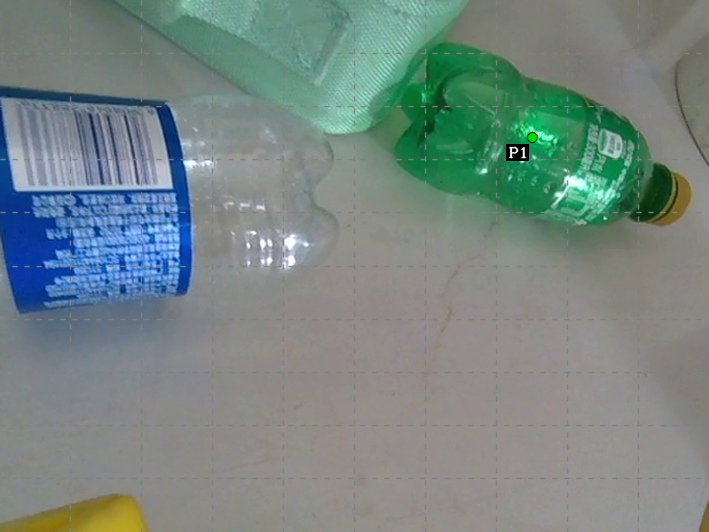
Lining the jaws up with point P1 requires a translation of 4.7 centimetres to the right and 4.0 centimetres up.
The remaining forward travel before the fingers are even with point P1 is 17.4 centimetres.
